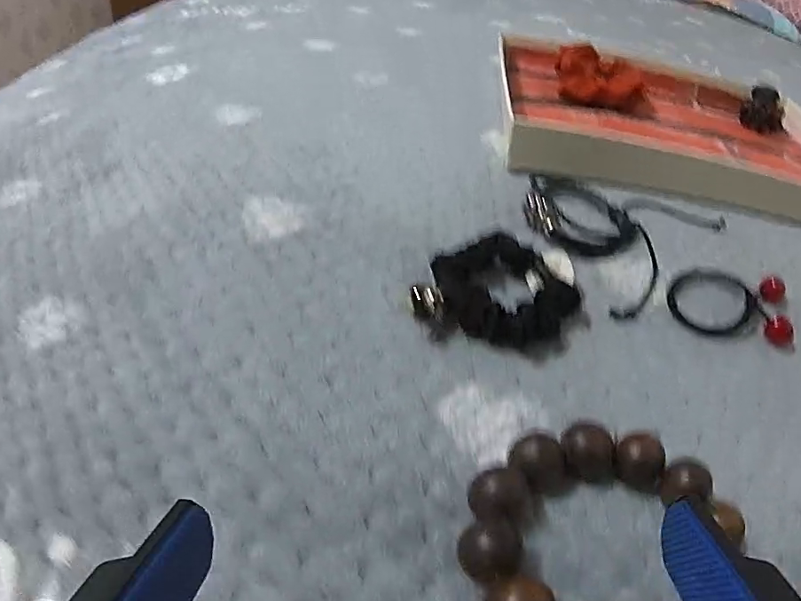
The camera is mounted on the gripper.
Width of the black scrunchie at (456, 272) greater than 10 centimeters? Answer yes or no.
No.
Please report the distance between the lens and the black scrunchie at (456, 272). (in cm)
23.5 centimeters.
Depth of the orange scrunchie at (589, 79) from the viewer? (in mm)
416 millimeters.
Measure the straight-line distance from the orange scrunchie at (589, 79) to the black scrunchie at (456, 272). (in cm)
29.5 centimeters.
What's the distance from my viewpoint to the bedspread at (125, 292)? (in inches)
8.7 inches.
